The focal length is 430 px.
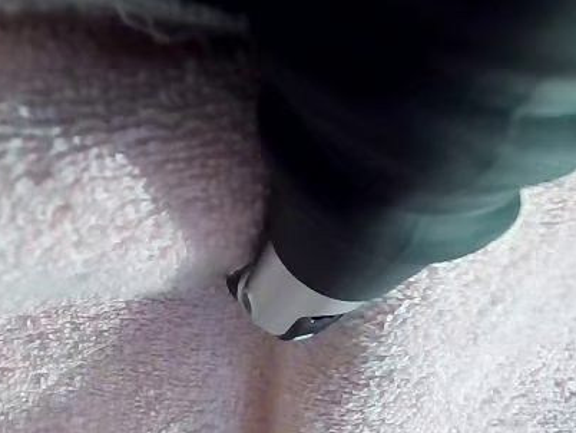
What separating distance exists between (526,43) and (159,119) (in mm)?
59

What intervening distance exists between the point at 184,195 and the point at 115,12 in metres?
0.033

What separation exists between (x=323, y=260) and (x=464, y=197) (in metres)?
0.024

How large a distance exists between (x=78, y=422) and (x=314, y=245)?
8.9cm

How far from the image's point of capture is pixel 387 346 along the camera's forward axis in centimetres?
9.8

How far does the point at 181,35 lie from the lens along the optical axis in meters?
0.079

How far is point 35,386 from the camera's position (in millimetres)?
103

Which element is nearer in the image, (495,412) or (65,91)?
(65,91)

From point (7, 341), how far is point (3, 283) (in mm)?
22

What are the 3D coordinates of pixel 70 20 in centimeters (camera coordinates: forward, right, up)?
(7.6, -3.8, 3.4)

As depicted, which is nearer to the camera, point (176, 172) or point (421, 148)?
point (421, 148)

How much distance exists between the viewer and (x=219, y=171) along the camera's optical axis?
80 mm

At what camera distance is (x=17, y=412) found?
0.346ft

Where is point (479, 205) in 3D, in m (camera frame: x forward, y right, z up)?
(0.069, 0.030, 0.002)

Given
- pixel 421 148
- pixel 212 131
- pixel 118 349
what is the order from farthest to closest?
pixel 118 349, pixel 212 131, pixel 421 148

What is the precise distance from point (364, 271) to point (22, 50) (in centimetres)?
7.2

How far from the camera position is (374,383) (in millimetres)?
100

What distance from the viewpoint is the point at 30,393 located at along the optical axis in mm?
104

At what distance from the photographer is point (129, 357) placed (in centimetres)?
10.2

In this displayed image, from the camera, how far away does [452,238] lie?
7.2 cm

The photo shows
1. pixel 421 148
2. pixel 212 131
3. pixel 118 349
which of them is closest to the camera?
pixel 421 148

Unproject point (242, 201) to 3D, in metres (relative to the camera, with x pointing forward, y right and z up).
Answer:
(0.080, -0.009, 0.003)
